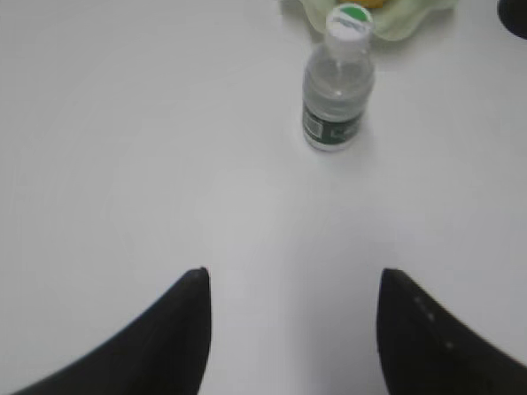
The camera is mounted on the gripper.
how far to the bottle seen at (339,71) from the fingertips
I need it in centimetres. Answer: 24.5
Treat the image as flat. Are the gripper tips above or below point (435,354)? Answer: above
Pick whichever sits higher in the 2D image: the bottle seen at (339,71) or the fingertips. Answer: the bottle seen at (339,71)
